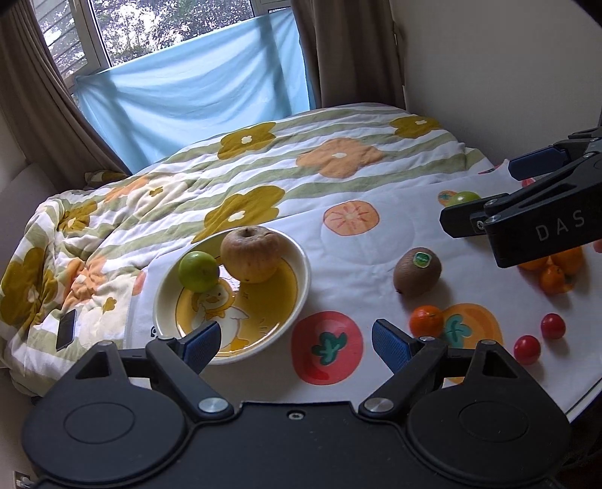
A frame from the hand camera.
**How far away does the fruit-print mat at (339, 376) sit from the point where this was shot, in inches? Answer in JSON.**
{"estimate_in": 10}

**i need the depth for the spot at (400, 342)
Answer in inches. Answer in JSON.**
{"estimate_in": 4}

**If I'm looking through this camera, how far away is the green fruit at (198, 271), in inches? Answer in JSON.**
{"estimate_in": 13}

